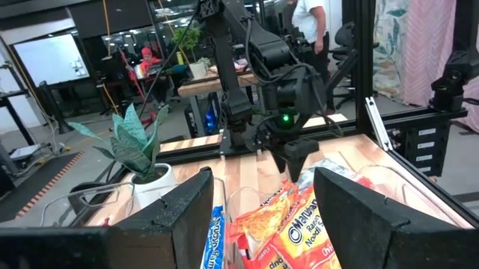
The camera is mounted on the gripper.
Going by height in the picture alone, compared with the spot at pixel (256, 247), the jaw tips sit higher.
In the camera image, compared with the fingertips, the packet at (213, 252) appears lower.
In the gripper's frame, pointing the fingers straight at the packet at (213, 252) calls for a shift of 0.044 m left and 0.175 m down.
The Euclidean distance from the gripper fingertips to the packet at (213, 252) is 0.221 m.
